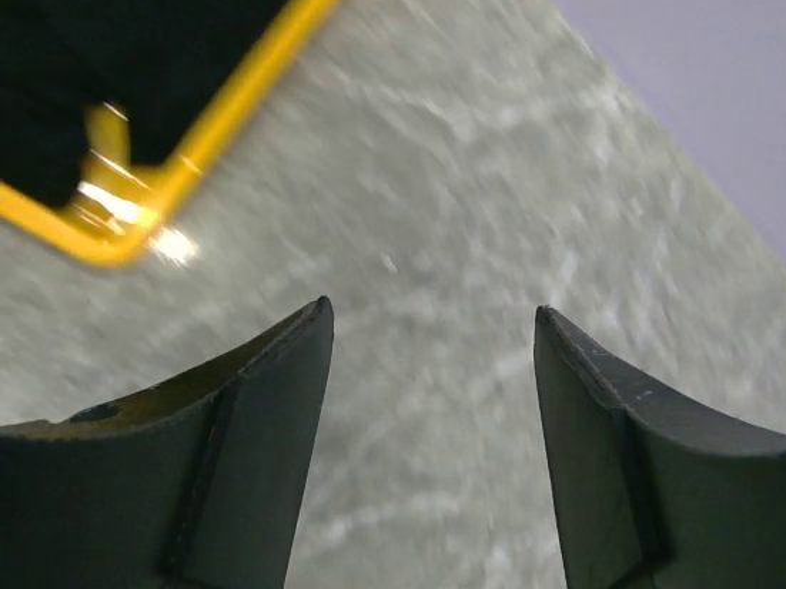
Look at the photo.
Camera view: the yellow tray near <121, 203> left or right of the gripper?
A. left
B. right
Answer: A.
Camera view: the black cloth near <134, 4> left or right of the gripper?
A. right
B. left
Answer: B.
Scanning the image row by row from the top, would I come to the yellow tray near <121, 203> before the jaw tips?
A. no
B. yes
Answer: B.
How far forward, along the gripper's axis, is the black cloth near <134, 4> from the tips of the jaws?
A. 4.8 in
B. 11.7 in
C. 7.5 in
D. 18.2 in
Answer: C.
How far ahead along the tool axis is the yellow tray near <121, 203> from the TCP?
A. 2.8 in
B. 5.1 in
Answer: B.
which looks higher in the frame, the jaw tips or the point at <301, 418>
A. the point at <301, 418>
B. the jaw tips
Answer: B.
